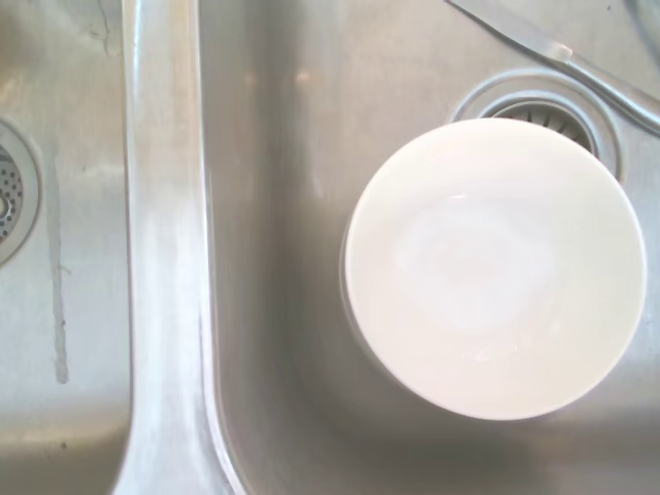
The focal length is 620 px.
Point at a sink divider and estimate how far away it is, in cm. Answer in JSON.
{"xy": [166, 249], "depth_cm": 22.0}
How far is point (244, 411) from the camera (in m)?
0.249
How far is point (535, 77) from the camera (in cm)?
44.7
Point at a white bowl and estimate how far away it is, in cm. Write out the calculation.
Location: (495, 268)
Endpoints: (495, 119), (495, 420)
Apparent size = 420 - 119 = 301 px
Actual size ≈ 15.2 cm
Distance = focal length · actual size / apparent size = 620 · 15.2 / 301 = 31.3 cm
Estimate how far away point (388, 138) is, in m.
0.444
